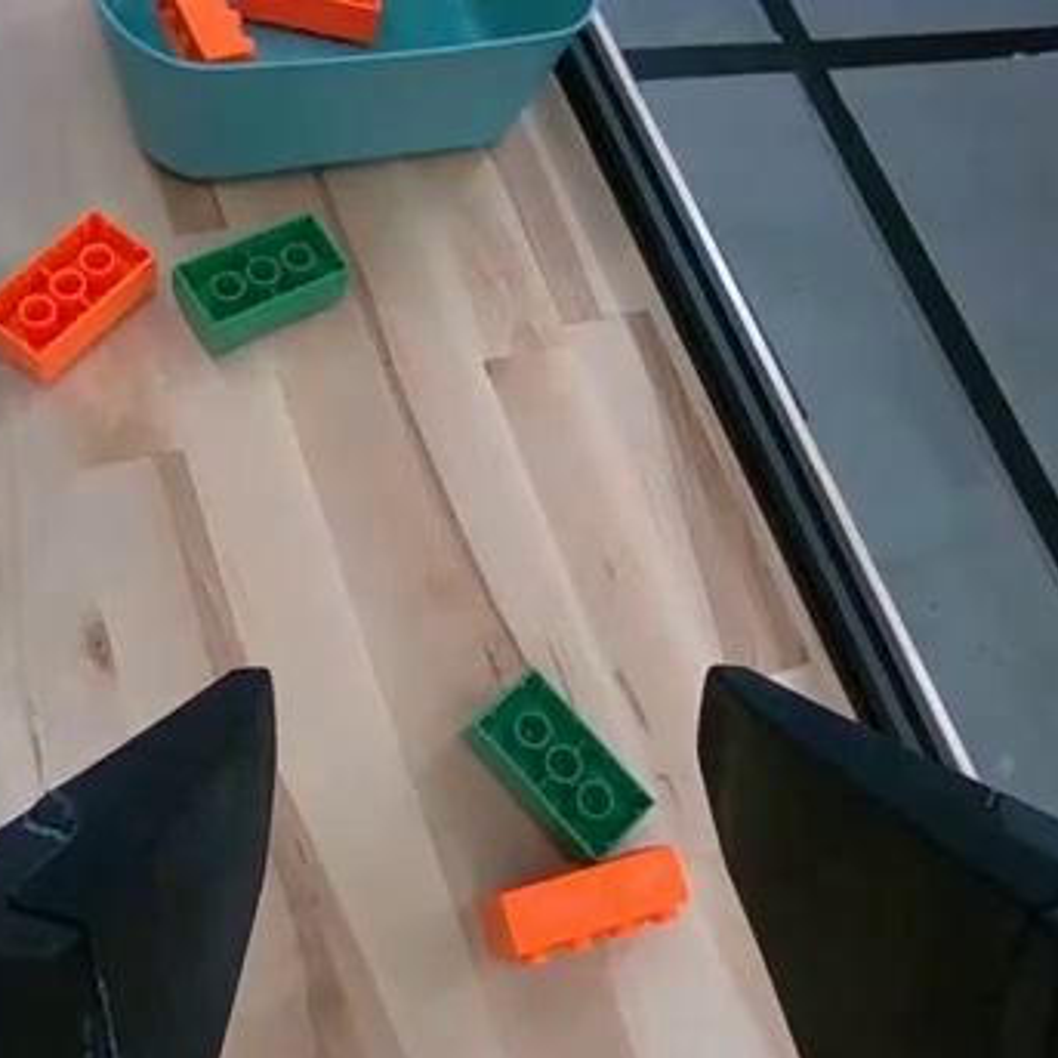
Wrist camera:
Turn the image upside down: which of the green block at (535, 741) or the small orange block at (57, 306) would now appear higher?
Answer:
the green block
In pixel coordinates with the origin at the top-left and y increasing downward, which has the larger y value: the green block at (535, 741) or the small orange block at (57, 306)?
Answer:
the green block
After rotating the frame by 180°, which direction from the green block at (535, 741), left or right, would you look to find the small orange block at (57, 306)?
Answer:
right
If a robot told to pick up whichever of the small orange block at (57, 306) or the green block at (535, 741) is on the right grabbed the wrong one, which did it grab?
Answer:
the small orange block
